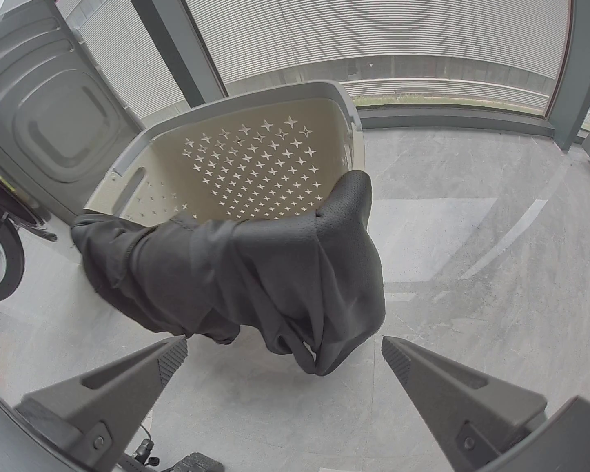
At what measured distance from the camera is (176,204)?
0.415 meters

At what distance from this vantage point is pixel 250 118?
309 mm

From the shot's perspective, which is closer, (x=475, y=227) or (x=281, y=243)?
(x=281, y=243)

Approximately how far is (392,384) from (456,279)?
259 mm

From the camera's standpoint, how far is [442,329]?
1.185ft

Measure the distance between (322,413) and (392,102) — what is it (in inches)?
37.76

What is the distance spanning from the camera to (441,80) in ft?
1.846

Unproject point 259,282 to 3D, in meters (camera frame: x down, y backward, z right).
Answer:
(0.035, -0.156, -0.026)

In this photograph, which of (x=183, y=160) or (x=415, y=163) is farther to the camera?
(x=415, y=163)

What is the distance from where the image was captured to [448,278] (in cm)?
40.9

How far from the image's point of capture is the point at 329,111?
0.268m

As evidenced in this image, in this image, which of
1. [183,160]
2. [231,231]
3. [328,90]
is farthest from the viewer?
[183,160]

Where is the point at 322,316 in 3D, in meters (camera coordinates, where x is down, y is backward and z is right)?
(0.068, -0.173, 0.023)

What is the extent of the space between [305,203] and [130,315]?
38.6 cm

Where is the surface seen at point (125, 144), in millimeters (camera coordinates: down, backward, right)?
(-276, -489, -507)

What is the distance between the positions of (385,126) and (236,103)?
0.634 m

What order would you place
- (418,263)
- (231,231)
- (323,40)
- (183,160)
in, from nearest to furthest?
(231,231), (183,160), (418,263), (323,40)

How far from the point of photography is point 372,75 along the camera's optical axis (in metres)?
0.602

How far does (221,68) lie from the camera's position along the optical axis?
0.609 m

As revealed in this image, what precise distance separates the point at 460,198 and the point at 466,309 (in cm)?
30.3

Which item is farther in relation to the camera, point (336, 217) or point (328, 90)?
point (328, 90)

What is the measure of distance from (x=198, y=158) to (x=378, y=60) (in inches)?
26.18

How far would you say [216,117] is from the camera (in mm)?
311
